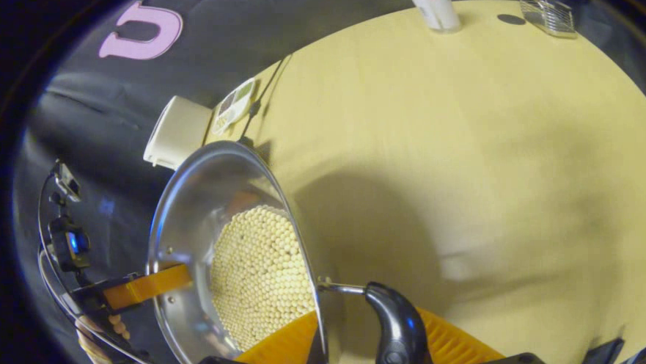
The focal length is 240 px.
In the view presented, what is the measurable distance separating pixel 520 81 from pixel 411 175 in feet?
0.725

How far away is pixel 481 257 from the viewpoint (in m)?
0.183

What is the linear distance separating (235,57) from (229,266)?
58.7cm

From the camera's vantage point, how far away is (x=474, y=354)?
5.7 centimetres

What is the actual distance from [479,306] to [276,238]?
223 millimetres

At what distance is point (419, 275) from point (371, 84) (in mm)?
319

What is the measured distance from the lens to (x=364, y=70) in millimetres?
363

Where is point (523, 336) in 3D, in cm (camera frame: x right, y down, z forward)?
(19.9, 17.5, 12.1)

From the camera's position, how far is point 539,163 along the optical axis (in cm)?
17.2

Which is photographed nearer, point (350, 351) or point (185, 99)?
point (350, 351)

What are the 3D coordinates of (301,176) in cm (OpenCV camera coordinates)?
(-3.4, -1.0, 36.2)

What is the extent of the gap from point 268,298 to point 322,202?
0.163 meters

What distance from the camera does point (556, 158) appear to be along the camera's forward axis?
159 mm

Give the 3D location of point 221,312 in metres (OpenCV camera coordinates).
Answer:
(-0.141, 0.179, 0.239)

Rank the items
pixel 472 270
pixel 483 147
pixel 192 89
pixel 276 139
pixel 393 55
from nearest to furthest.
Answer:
pixel 472 270, pixel 483 147, pixel 393 55, pixel 276 139, pixel 192 89

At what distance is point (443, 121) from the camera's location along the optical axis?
0.836 feet

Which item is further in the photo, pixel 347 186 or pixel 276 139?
pixel 276 139

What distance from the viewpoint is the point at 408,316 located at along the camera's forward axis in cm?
8.5

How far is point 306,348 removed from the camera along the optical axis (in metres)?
0.082

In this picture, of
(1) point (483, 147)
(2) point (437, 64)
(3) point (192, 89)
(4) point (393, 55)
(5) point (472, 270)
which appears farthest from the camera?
(3) point (192, 89)

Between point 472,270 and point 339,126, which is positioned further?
point 339,126

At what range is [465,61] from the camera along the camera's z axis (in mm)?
260

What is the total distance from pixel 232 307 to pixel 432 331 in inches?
9.25
